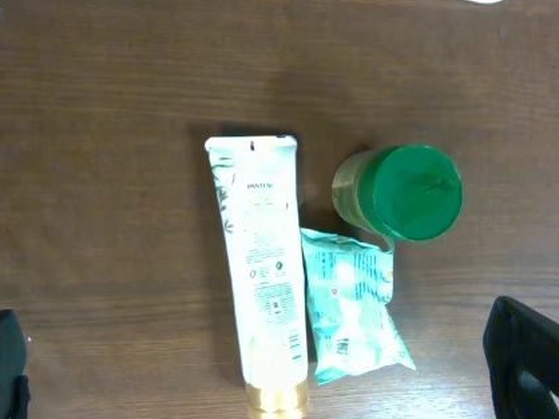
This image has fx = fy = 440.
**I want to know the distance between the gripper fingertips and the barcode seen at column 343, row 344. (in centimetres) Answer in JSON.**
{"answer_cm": 27.8}

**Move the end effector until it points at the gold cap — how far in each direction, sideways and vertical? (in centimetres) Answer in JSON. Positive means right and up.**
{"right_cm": 3.1, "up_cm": -21.0}

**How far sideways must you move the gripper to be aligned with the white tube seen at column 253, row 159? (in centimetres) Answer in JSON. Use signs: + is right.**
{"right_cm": 0.7}

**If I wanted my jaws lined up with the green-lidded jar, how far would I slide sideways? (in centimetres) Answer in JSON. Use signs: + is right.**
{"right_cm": 10.1}

